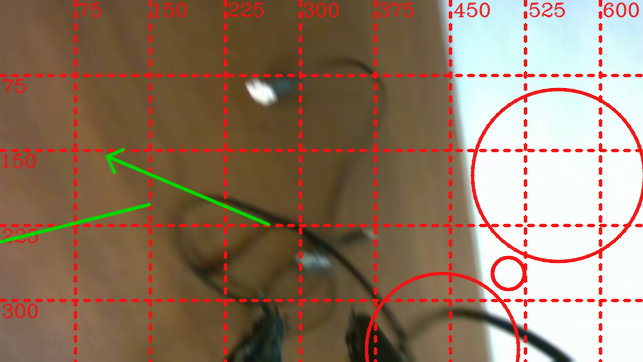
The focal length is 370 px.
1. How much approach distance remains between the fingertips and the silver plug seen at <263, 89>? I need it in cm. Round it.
Looks like 25 cm.
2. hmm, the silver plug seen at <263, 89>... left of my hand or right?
Left, judging by the image.
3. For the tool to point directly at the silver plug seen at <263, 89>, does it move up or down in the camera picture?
Up.
